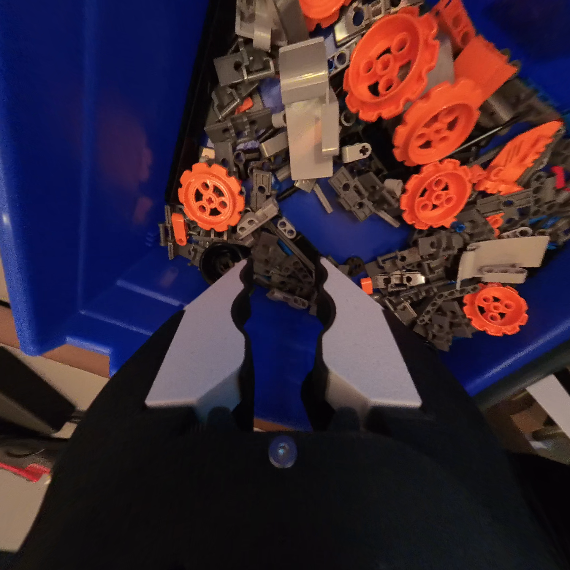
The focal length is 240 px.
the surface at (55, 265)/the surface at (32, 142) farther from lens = The surface at (55, 265).
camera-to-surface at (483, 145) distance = 14 cm.
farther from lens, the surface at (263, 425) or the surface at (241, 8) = The surface at (263, 425).
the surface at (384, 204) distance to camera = 15 cm.
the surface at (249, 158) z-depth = 14 cm.
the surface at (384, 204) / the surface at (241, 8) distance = 11 cm.
